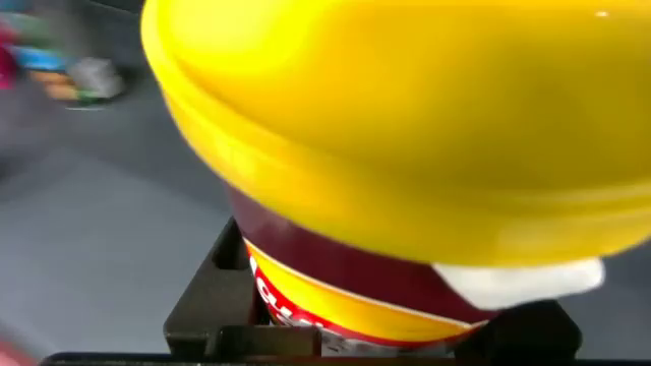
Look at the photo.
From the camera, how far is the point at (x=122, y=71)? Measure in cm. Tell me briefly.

Approximately 37 centimeters.

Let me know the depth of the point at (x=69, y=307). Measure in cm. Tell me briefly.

Close to 22 centimeters.

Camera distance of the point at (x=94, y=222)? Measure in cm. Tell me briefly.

Looks like 26 centimeters.

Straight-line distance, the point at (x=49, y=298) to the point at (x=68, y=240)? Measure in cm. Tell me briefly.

It's about 4 centimeters.

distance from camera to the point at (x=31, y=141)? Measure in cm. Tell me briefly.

31 centimeters from the camera.

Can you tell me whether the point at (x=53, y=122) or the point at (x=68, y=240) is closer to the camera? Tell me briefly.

The point at (x=68, y=240), by the look of it.

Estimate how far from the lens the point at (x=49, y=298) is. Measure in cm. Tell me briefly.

That's 22 centimeters.

